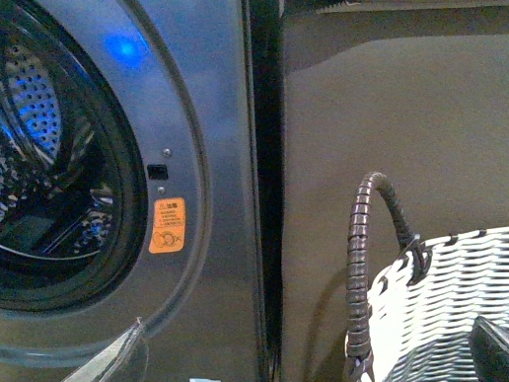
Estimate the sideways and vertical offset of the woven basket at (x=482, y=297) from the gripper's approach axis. 19.7 centimetres to the right / 16.2 centimetres down
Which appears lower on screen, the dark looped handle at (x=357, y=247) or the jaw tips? The jaw tips
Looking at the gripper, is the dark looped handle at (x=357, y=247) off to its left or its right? Right
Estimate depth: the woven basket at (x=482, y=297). About 37.1 centimetres
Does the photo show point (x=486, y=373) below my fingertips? Yes
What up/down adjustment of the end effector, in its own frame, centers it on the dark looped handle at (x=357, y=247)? 3.4 centimetres down
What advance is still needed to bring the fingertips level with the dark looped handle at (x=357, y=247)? About 9.8 centimetres
